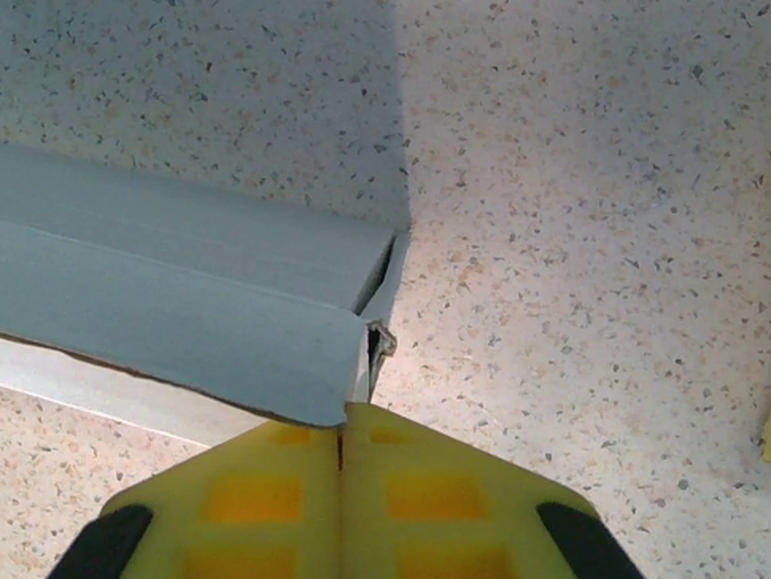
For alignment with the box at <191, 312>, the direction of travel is left.
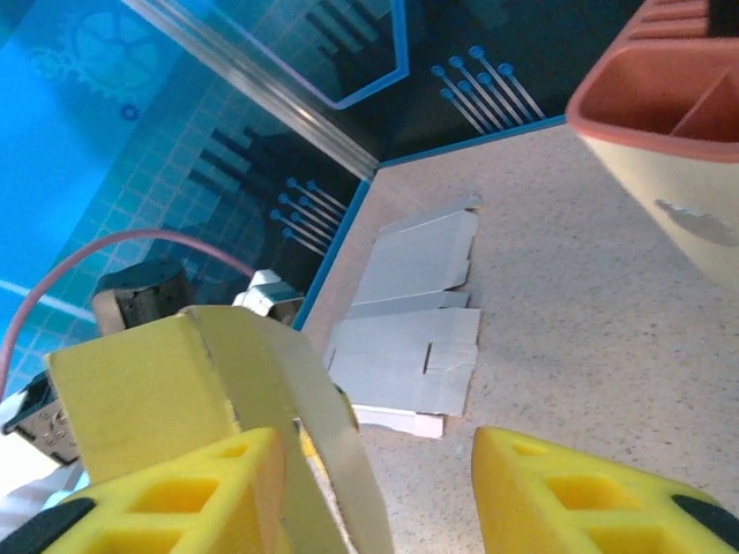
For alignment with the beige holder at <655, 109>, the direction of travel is right.
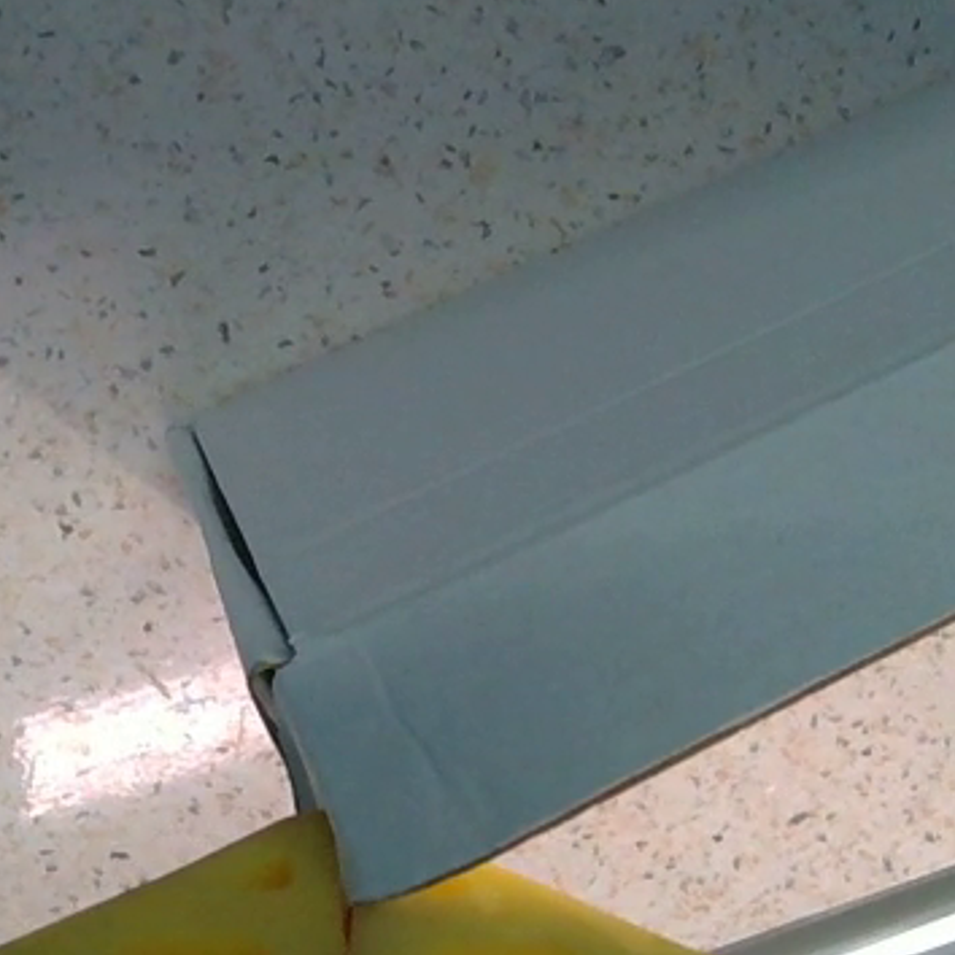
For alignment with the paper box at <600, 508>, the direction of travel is right.
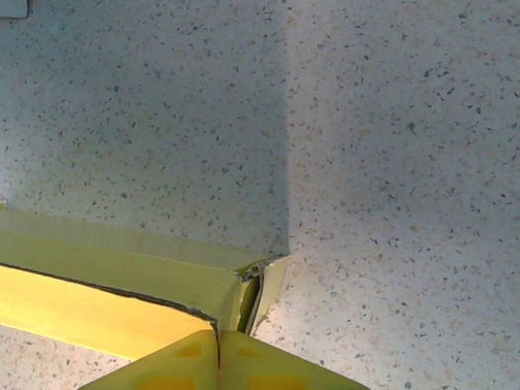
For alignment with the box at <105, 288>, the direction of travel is left.
